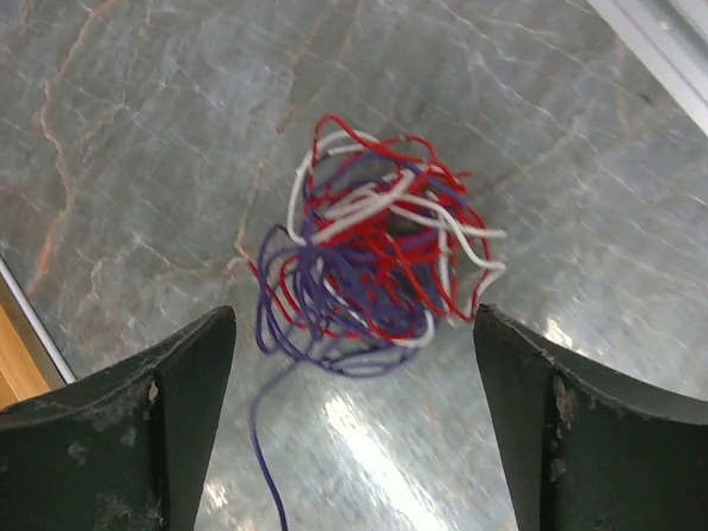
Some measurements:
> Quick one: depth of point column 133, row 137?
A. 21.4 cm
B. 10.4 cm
A
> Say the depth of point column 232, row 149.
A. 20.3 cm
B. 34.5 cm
A
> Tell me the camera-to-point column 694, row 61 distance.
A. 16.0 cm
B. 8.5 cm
A
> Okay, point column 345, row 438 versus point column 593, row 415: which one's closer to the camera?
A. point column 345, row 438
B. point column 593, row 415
B
